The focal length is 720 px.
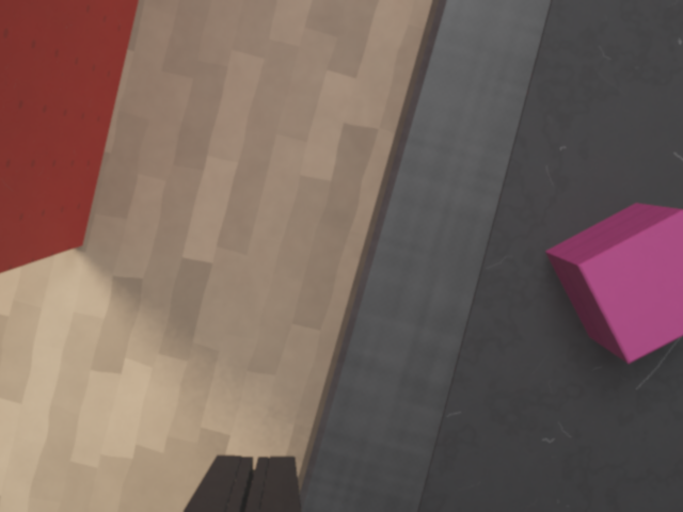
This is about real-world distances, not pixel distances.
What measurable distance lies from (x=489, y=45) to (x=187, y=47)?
2.369ft

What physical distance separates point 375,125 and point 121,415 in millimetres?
491

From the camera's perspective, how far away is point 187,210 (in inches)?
34.92

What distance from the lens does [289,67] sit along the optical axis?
866 millimetres

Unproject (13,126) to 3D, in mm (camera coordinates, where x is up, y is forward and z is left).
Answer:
(112, 612, 283)

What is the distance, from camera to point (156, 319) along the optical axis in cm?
90.4

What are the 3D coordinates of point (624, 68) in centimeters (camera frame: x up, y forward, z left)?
(5.2, 20.3, -7.9)

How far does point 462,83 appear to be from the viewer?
0.672ft

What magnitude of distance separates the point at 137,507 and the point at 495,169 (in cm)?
86.9

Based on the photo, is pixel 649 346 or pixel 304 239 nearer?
pixel 649 346

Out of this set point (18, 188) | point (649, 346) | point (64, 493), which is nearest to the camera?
point (649, 346)

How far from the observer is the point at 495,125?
20.6cm

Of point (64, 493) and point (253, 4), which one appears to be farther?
point (64, 493)

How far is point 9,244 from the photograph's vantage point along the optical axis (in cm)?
66.9

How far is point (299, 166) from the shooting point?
88.2 centimetres

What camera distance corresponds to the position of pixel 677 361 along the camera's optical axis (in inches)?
8.45

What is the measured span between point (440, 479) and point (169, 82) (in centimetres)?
74.4

